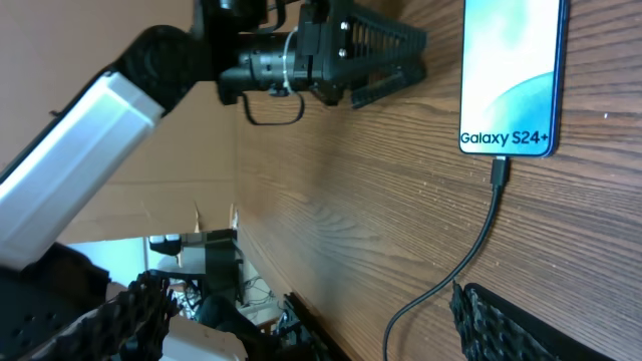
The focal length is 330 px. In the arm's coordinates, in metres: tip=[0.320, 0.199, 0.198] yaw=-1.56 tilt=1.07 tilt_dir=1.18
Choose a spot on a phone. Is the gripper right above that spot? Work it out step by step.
Phone: at (514, 28)
Going straight down, the gripper lands at: (607, 223)
Error right in the image ≈ -0.059 m
Error up in the image ≈ 0.135 m
Image right, in the arm's axes = (cos(yaw), sin(yaw)) = (cos(-1.56), sin(-1.56)) = (0.011, -1.000)
Image up, in the arm's axes = (-sin(yaw), cos(yaw)) = (1.000, 0.011)
Move = error right * image right + error up * image up = -0.059 * (0.011, -1.000) + 0.135 * (1.000, 0.011) = (0.134, 0.060) m
Goal = tip + move = (0.320, 0.199) + (0.134, 0.060) = (0.454, 0.259) m
Length of the move = sqrt(0.134^2 + 0.060^2) = 0.147 m
Lined up (within 0.02 m)? 0.147 >= 0.02, so no
